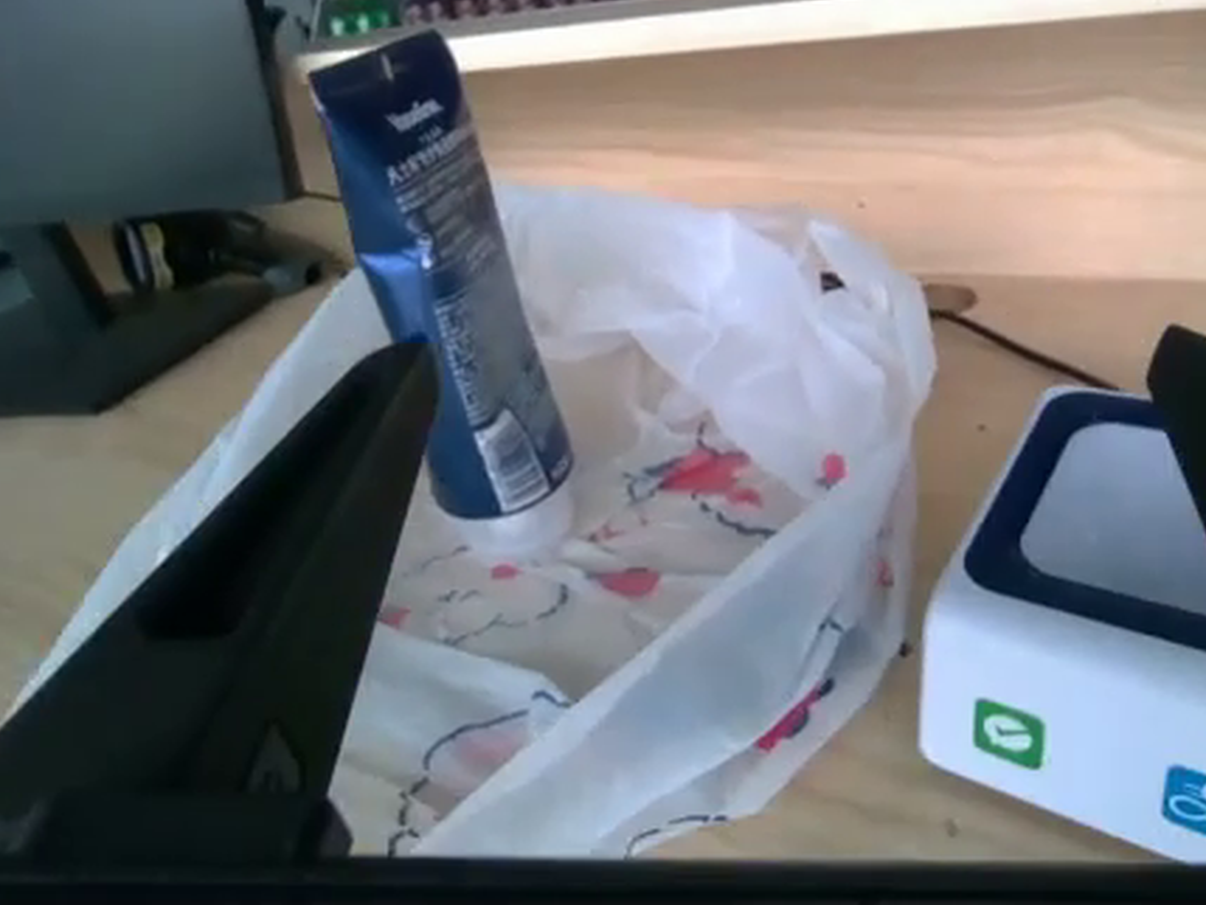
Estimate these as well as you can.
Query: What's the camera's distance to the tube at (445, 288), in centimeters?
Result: About 30.6 cm from the camera.
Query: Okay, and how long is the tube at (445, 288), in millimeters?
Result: It comes to about 167 mm.
